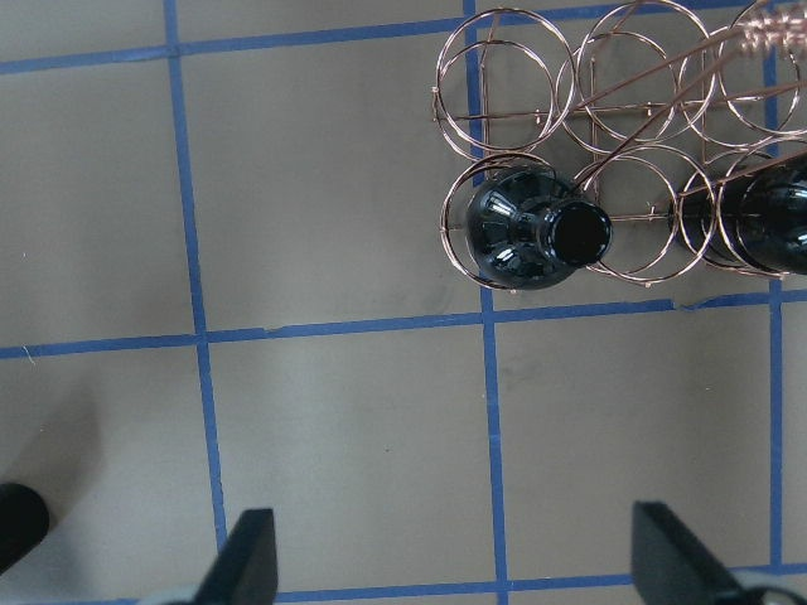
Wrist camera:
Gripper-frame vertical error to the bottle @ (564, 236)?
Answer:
7.8 cm up.
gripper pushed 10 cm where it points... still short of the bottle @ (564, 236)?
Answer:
Nope.
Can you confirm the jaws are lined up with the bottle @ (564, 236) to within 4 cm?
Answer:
Nope.
